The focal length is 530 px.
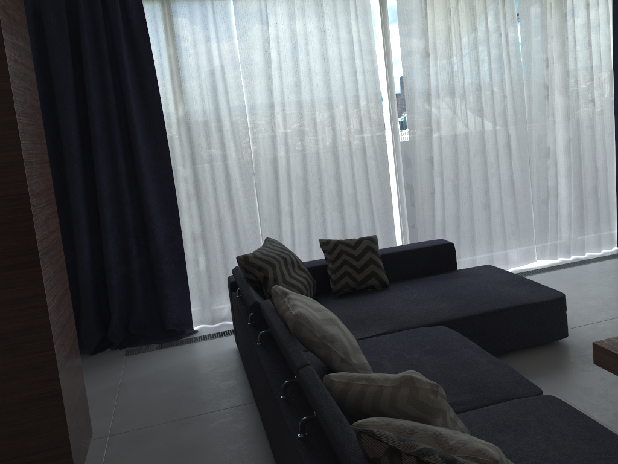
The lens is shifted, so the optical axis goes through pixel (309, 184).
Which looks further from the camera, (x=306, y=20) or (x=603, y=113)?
(x=603, y=113)

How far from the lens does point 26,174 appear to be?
2158mm

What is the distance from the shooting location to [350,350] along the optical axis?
2228 millimetres

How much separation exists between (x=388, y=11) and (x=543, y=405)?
11.0 ft

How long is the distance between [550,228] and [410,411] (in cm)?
370

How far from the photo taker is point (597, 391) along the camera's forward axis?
2.60m

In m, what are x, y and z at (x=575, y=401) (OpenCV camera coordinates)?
(1.27, 1.03, 2.54)

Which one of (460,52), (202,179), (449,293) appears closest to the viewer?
(449,293)

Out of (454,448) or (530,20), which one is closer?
(454,448)

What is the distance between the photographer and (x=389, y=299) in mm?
3229

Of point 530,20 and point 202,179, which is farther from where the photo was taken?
point 530,20

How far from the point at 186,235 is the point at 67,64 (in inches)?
56.9

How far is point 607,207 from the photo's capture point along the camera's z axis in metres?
4.89

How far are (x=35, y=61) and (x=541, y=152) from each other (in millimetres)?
4063

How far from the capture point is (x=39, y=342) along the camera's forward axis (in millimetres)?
2210

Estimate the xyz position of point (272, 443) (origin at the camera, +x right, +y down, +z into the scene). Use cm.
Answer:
(-16, 110, 227)

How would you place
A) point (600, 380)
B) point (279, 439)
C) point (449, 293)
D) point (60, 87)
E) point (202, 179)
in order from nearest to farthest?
point (279, 439) < point (600, 380) < point (449, 293) < point (60, 87) < point (202, 179)

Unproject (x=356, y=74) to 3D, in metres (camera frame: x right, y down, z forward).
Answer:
(0.38, -0.87, 4.21)

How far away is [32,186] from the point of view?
2.23 meters

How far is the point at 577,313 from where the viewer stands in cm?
358

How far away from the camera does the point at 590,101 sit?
4729 millimetres

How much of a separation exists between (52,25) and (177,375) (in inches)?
96.3

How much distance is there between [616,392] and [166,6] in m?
3.61
